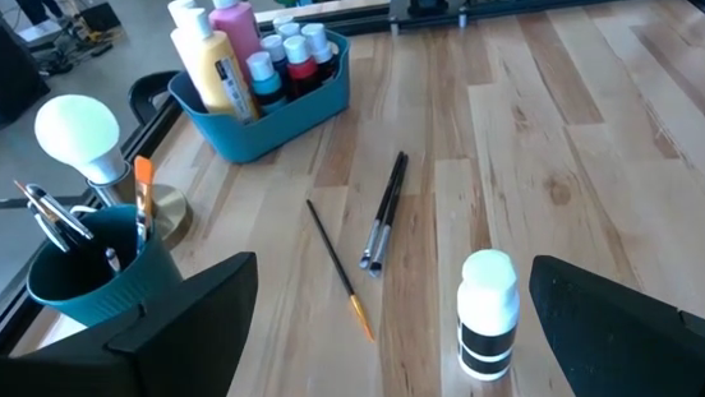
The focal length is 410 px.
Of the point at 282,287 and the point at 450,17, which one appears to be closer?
the point at 282,287

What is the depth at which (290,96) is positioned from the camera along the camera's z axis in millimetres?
496

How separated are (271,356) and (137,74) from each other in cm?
325.3

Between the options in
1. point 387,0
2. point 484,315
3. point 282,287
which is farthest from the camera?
point 387,0

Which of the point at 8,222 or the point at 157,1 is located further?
the point at 157,1

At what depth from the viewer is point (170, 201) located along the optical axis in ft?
1.406

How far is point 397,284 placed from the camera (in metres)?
0.330

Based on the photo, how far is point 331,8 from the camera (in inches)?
31.14

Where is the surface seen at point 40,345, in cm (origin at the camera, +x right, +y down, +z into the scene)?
(-26.8, 12.6, 35.2)

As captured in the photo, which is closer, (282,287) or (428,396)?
(428,396)

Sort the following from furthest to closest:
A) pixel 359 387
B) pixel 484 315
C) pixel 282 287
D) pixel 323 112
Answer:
pixel 323 112, pixel 282 287, pixel 359 387, pixel 484 315

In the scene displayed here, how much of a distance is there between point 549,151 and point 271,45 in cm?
32.1

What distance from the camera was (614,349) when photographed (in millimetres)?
75

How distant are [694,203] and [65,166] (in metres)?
2.746

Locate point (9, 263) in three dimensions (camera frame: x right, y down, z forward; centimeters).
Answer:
(-149.8, 28.5, 180.3)

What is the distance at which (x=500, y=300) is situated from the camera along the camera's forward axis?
207 mm

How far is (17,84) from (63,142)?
3.435 metres

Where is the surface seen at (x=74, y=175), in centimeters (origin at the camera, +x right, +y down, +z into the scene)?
(-149.7, -12.3, 223.7)

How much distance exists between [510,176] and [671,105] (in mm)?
199

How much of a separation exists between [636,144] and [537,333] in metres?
0.235

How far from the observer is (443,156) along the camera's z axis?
0.435 m

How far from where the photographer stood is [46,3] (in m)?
3.548

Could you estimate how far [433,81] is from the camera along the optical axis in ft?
1.809
